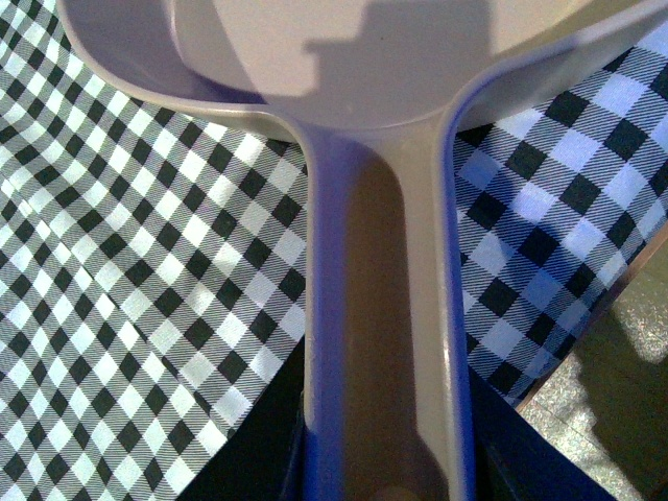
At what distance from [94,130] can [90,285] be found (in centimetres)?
7.8

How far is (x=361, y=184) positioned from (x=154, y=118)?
139mm

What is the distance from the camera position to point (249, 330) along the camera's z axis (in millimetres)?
163

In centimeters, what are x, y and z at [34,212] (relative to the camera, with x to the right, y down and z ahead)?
(-15.9, -2.4, 22.0)

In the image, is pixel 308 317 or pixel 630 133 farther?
pixel 630 133

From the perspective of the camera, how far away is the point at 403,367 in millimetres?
84

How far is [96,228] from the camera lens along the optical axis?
0.195 metres

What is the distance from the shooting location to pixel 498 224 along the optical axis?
0.137 meters

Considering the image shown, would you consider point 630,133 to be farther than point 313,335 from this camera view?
Yes

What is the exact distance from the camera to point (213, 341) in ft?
0.549

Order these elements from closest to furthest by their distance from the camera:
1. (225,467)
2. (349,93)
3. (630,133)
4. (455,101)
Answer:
(225,467)
(455,101)
(630,133)
(349,93)

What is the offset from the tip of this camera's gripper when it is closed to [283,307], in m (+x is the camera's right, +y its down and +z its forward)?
(-0.028, -0.002, 0.058)

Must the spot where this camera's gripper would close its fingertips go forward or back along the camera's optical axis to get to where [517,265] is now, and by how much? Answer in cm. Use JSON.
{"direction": "forward", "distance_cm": 3.5}

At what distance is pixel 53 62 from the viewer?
0.229m

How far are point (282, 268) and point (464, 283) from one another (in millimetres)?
68

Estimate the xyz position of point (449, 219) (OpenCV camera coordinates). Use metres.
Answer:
(0.022, -0.007, 0.078)

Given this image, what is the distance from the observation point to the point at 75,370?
194 millimetres

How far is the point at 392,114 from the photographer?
0.148 m

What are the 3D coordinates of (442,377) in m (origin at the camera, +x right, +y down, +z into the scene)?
(0.019, 0.021, 0.073)

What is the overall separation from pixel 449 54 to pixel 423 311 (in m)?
0.106

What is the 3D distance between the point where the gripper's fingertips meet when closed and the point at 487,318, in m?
0.057

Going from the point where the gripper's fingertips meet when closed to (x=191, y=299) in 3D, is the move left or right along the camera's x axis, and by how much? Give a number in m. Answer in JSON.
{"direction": "left", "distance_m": 0.068}

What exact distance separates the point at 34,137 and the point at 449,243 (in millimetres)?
244

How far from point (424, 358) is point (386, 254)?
25mm

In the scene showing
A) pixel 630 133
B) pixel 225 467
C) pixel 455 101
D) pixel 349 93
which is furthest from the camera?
pixel 349 93

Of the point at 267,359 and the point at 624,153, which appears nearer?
the point at 624,153

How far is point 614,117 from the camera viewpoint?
0.127 m
